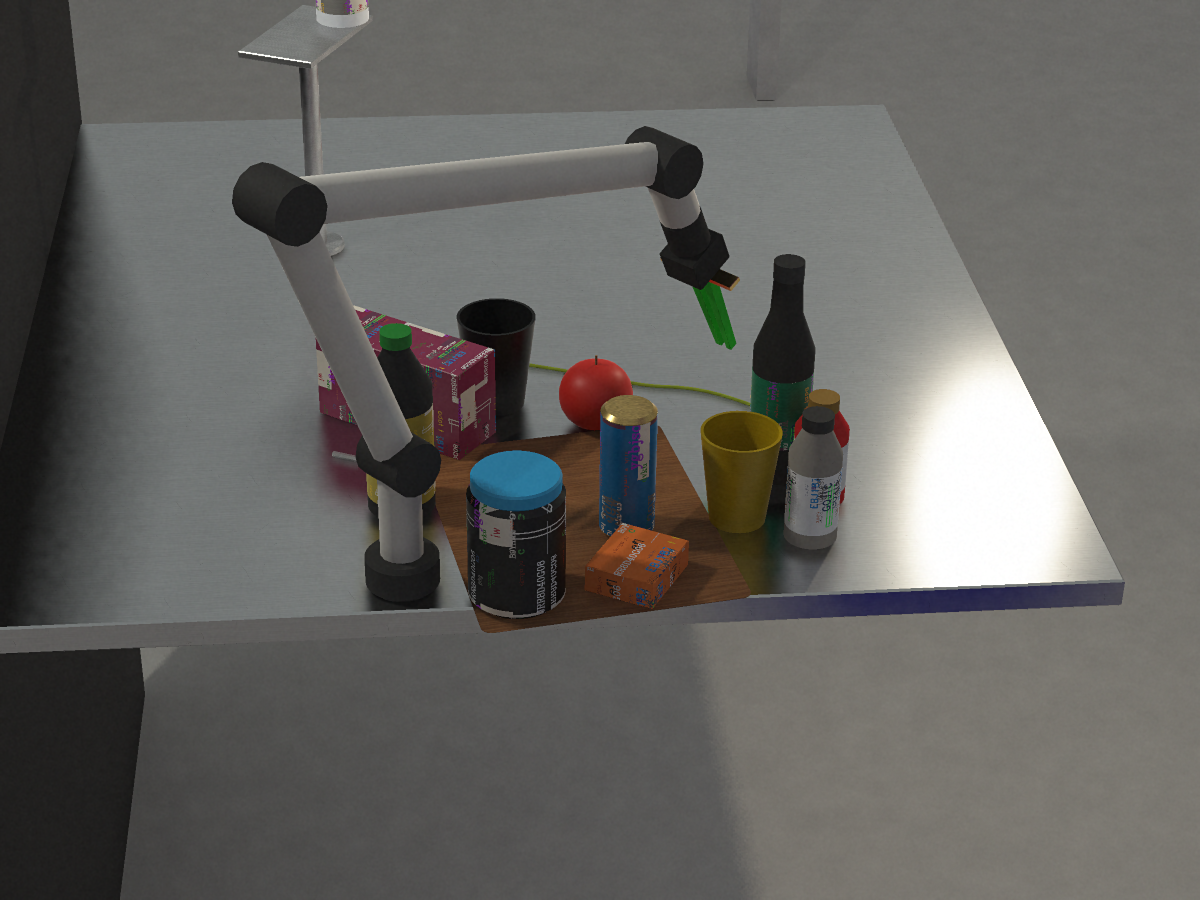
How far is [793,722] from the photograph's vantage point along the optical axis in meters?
3.486

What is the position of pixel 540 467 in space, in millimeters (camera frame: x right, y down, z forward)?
(-53, 16, 2063)

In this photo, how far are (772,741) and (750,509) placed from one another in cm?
130.8

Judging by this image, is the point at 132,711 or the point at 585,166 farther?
the point at 132,711

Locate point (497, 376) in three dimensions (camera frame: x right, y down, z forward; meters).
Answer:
(-0.105, -0.075, 2.368)

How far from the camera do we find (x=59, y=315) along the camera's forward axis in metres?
2.575

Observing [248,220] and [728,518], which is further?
[728,518]

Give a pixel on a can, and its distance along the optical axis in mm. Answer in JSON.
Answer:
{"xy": [627, 463], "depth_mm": 2150}

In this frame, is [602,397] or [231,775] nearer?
[602,397]

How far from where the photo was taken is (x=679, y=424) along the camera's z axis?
2.389 m

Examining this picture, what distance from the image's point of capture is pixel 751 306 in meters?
2.615

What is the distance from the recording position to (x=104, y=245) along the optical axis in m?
2.726

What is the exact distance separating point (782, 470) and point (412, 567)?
0.404 m

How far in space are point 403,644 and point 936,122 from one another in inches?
93.24

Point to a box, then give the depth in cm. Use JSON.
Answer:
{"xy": [636, 565], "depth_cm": 211.5}

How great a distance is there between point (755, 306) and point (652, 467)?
1.634 ft

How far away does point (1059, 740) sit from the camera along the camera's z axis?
3.457 m

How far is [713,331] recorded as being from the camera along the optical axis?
2325 millimetres

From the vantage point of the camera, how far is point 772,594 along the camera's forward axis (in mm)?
2129
